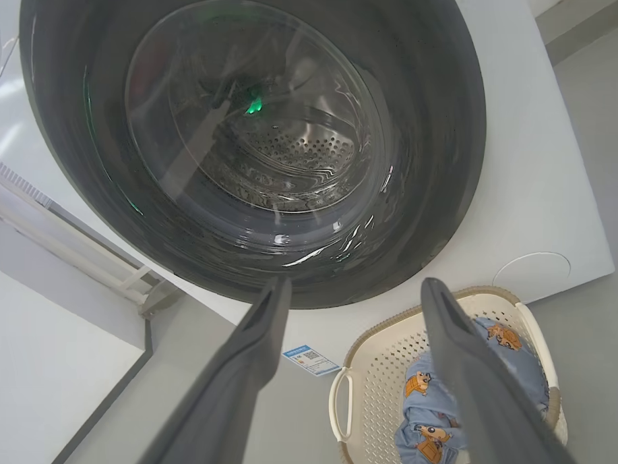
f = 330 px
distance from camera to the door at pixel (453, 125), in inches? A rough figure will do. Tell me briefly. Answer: In this image, the depth of the door at pixel (453, 125) is roughly 12in.
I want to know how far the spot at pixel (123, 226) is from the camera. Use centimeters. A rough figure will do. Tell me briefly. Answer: The spot at pixel (123, 226) sits 47cm from the camera.
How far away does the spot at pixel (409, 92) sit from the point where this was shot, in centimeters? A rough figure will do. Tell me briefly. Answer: The camera sees the spot at pixel (409, 92) at a depth of 30cm.
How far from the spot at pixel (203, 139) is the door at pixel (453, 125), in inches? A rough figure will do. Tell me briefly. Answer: Straight-line distance, the door at pixel (453, 125) to the spot at pixel (203, 139): 12in.
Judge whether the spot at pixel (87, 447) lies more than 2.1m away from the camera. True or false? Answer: false
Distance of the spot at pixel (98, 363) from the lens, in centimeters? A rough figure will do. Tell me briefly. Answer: The spot at pixel (98, 363) has a depth from the camera of 158cm.
